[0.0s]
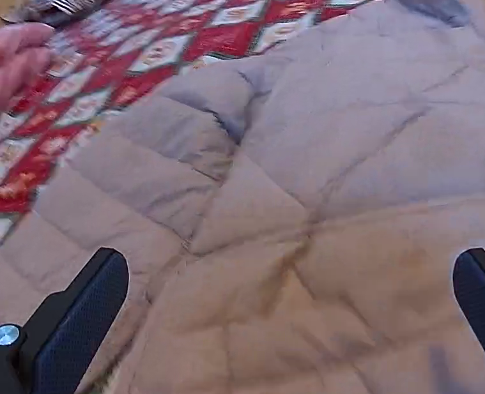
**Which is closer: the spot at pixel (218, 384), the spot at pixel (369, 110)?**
The spot at pixel (218, 384).

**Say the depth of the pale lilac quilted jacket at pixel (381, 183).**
About 0.183 meters.

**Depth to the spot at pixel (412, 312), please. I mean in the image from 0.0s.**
About 0.135 meters.

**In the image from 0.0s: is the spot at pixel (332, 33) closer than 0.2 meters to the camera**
No.

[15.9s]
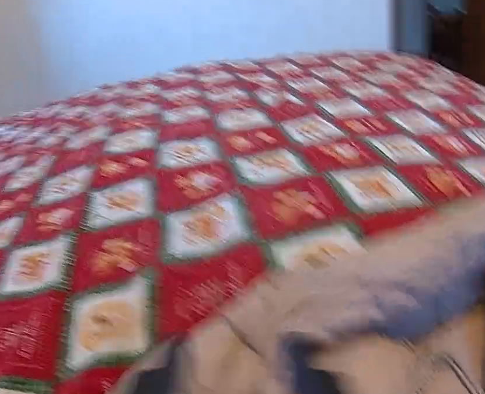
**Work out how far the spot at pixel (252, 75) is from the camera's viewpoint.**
About 0.894 meters.

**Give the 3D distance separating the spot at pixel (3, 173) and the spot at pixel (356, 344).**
About 0.665 meters.

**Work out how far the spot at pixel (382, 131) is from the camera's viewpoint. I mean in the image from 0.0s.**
About 0.208 meters.

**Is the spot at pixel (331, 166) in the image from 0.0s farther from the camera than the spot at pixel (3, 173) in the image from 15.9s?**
No.

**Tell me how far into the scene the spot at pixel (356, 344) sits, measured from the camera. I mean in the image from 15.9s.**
About 0.191 meters.

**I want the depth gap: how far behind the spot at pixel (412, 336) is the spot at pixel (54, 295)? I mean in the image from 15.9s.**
About 0.098 meters.

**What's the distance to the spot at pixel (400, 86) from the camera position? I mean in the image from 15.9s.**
About 0.725 meters.

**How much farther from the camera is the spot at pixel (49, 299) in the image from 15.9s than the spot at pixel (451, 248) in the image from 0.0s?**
0.142 meters.

